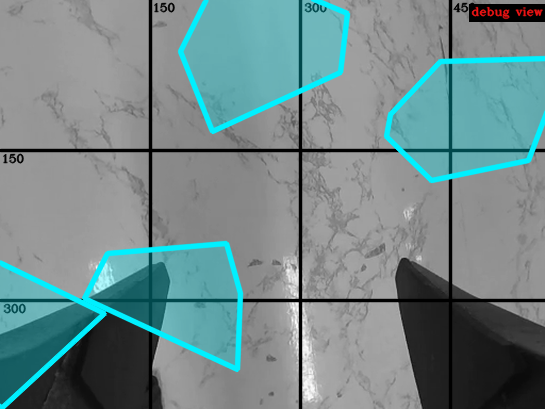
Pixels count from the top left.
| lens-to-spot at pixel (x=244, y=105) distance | 39.1 cm. |
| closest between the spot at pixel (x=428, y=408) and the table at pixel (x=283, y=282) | The spot at pixel (x=428, y=408). |
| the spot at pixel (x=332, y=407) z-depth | 40.4 cm. |
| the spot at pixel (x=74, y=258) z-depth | 34.7 cm. |
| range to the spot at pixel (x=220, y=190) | 38.2 cm. |
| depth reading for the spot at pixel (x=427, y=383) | 11.6 cm. |
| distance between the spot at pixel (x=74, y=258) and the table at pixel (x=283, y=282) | 18.3 cm. |
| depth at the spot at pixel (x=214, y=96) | 38.4 cm. |
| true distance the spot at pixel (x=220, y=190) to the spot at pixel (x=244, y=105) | 8.2 cm. |
